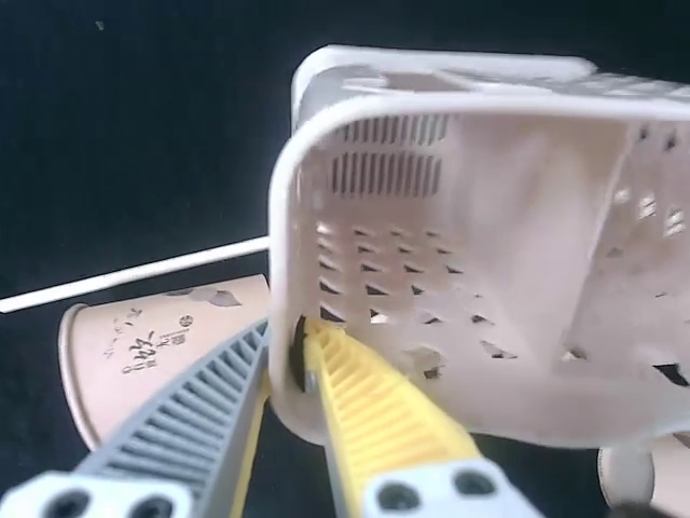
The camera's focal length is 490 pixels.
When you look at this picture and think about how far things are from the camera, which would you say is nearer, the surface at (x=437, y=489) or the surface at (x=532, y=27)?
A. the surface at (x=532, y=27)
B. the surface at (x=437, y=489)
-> B. the surface at (x=437, y=489)
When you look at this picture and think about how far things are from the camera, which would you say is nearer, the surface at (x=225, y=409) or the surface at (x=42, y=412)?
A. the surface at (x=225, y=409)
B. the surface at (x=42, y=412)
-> A. the surface at (x=225, y=409)
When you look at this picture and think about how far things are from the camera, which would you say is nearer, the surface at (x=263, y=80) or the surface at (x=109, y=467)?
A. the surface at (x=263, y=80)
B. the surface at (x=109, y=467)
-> B. the surface at (x=109, y=467)
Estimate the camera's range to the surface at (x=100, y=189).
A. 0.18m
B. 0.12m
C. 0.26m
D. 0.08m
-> C. 0.26m
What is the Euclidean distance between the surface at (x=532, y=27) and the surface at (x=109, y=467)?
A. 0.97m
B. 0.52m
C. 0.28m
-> C. 0.28m
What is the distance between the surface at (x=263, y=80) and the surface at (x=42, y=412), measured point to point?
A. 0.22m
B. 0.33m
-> A. 0.22m
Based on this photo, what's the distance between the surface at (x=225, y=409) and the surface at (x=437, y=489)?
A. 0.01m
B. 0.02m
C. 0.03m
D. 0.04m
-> D. 0.04m
